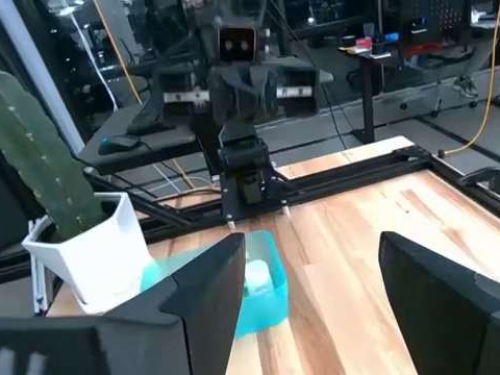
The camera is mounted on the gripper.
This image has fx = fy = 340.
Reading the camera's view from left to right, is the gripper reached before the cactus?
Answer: no
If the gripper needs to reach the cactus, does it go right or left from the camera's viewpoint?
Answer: left
